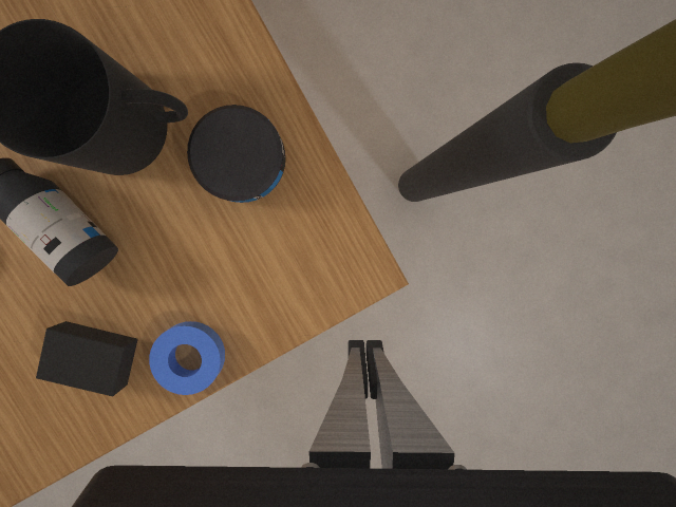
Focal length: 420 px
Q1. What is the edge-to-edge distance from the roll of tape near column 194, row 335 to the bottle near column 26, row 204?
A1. About 8.7 centimeters

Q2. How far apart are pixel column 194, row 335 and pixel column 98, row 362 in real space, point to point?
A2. About 8.9 centimeters

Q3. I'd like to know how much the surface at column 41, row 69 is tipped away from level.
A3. About 90 degrees

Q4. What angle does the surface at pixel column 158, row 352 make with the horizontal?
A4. About 0 degrees

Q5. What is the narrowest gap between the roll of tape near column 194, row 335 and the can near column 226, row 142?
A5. About 12.4 centimeters

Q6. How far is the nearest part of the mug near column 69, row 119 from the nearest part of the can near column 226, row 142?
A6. About 0.9 centimeters

